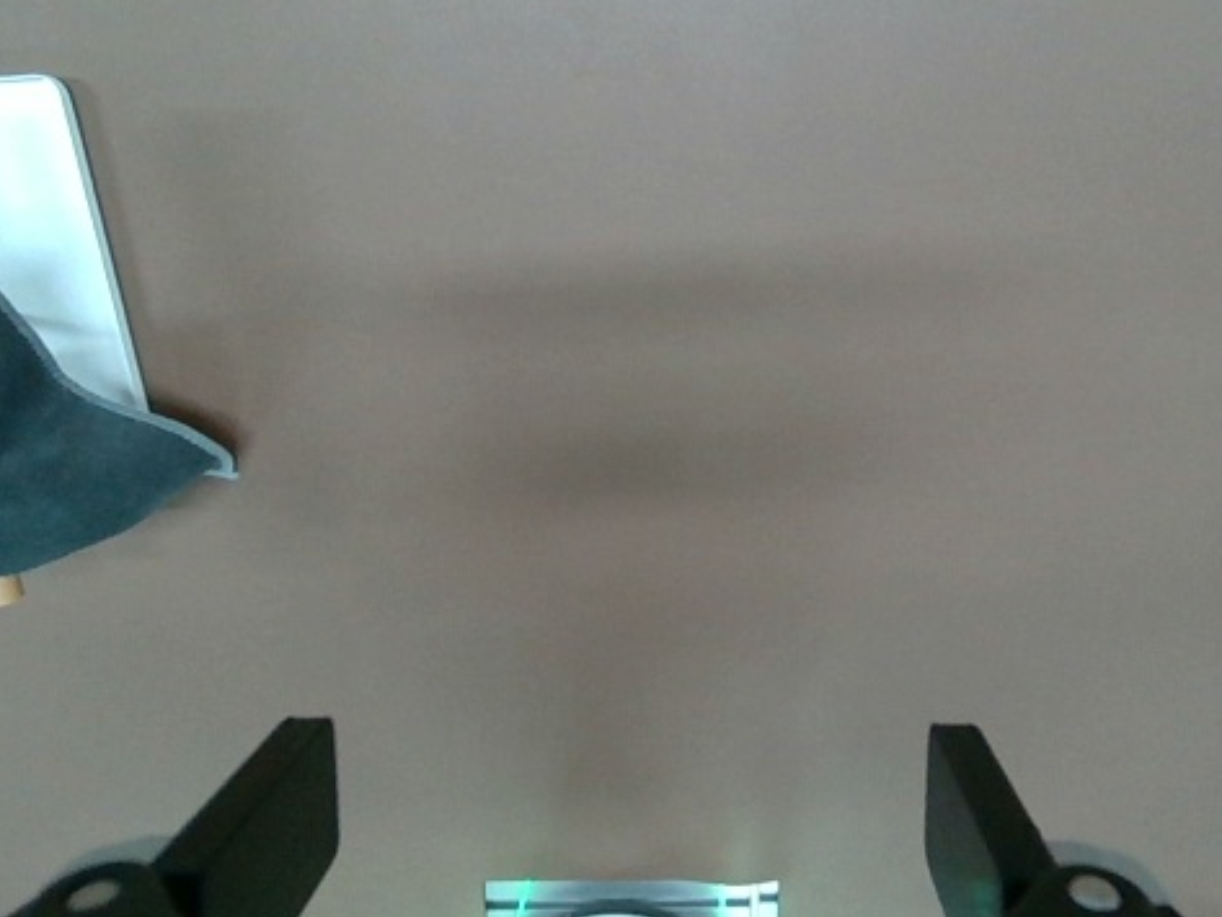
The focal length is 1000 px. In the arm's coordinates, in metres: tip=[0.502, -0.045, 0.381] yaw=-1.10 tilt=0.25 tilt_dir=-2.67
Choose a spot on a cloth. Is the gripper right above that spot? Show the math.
Cloth: pixel (1, 468)
Going straight down, the gripper lands at: (679, 239)
Gap right in the image ≈ -0.309 m
Gap up in the image ≈ -0.077 m
Image right, in the arm's axes = (cos(yaw), sin(yaw)) = (cos(-1.10), sin(-1.10)) = (0.454, -0.891)
Image up, in the arm's axes = (-sin(yaw), cos(yaw)) = (0.891, 0.454)
Move = gap right × image right + gap up × image up = -0.309 × (0.454, -0.891) + (-0.077) × (0.891, 0.454) = (-0.209, 0.240) m
Target = tip + move = (0.502, -0.045) + (-0.209, 0.240) = (0.293, 0.195) m
Distance to move = √((-0.209)² + 0.240²) = 0.318 m
Lined up (within 0.02 m)? 0.318 ≥ 0.02, so no
